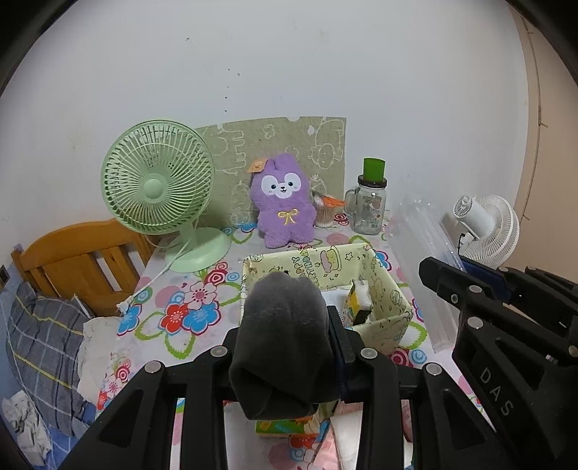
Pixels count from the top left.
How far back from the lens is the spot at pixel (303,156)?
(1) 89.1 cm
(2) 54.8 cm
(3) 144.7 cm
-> (2)
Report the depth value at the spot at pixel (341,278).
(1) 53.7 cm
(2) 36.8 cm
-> (2)
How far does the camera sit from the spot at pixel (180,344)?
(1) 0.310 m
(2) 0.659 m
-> (1)
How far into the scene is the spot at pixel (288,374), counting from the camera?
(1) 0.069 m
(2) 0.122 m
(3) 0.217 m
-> (1)
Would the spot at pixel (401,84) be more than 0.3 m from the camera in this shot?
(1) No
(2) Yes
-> (2)
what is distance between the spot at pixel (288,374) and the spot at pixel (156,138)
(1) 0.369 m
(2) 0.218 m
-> (1)
